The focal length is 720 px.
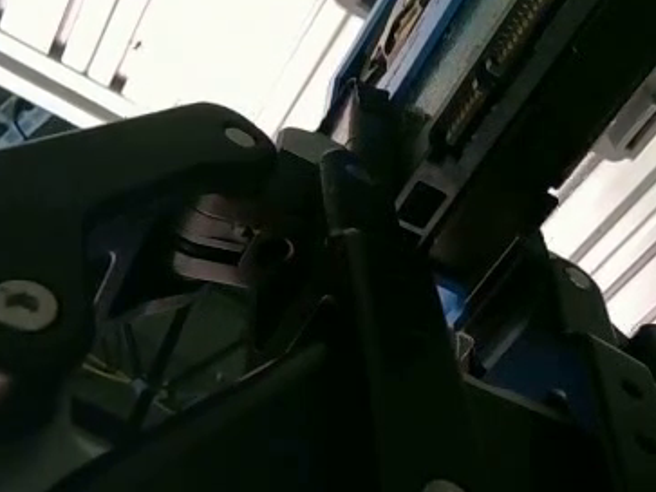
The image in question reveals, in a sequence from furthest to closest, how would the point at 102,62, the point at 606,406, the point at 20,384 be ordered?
the point at 102,62 > the point at 606,406 > the point at 20,384

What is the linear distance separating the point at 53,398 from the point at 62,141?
3.7cm

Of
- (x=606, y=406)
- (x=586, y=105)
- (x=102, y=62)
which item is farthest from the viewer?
(x=102, y=62)

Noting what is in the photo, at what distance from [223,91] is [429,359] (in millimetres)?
390

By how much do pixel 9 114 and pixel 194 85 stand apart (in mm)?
1091

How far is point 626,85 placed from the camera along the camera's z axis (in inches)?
4.23

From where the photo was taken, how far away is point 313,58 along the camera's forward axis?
42.9 cm

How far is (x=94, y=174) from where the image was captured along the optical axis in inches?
3.61

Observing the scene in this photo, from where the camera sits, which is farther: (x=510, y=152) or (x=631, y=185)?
(x=631, y=185)

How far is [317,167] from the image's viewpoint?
0.118 meters

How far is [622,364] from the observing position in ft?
0.321

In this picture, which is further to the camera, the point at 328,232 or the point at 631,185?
the point at 631,185

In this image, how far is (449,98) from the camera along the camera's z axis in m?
0.124

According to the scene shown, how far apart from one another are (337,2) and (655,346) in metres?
0.325

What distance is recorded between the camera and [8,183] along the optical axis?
85 mm

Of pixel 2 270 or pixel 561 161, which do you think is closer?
pixel 2 270

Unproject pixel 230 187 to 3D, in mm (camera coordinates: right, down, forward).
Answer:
(-14, -9, 106)

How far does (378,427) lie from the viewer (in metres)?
0.071

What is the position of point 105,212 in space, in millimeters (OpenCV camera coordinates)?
(-27, -4, 88)

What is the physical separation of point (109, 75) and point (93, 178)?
0.388 m

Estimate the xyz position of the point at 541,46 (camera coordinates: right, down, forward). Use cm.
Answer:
(3.3, -3.1, 10.8)

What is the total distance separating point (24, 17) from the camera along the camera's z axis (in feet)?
1.428
